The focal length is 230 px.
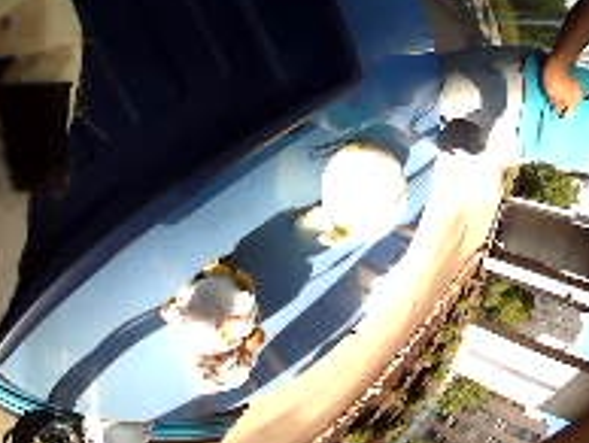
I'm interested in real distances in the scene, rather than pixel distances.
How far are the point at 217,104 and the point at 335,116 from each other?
0.563 ft

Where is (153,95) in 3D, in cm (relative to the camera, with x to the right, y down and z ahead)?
(-12.1, -10.4, 15.5)

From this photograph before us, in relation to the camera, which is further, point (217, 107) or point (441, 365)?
point (441, 365)

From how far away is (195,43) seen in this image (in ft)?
0.518

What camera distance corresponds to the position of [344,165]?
255mm

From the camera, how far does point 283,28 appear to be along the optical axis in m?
0.167

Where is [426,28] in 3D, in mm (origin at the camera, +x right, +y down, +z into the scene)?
(321, -444, 376)

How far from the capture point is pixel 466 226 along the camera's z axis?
388.0 centimetres

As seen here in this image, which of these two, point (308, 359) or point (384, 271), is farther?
point (384, 271)

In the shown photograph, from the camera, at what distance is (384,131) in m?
0.375

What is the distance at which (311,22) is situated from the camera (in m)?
0.149

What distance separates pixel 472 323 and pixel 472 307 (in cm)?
45.4

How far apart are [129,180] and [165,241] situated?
0.073 m

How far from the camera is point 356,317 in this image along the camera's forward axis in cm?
53.3

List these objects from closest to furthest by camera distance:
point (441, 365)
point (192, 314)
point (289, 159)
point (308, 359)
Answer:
1. point (192, 314)
2. point (289, 159)
3. point (308, 359)
4. point (441, 365)

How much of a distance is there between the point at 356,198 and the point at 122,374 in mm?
376

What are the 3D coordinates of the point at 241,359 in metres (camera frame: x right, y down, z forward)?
(-0.056, 0.150, 0.225)

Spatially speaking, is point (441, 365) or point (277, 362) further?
point (441, 365)

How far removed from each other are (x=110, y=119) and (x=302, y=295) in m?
0.348

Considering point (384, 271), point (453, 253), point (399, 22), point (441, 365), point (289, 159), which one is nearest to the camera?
point (289, 159)

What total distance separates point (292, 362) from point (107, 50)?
55.0 cm

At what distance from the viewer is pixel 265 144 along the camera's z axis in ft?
0.454

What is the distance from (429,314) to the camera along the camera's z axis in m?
4.204
